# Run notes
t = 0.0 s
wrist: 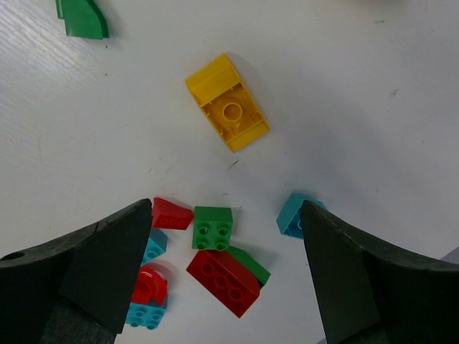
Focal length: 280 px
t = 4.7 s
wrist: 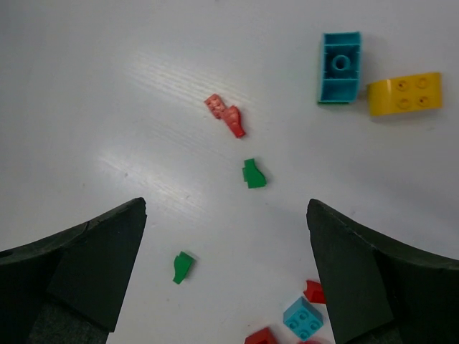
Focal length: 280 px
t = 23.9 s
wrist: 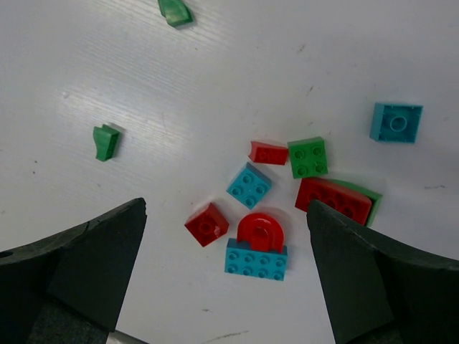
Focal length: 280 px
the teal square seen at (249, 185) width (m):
0.03
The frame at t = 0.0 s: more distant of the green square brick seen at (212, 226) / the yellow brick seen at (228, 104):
green square brick
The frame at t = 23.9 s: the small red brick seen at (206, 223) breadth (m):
0.04
